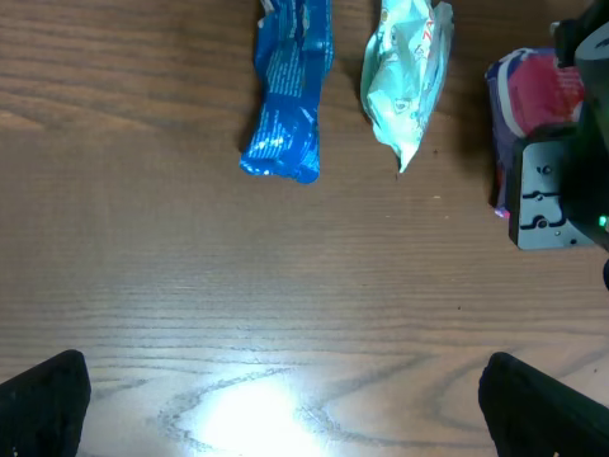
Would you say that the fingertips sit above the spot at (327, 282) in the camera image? no
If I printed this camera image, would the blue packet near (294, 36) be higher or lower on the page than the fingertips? higher
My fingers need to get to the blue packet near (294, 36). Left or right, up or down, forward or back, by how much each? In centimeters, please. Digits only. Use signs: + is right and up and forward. (+0.8, +6.7, +23.4)
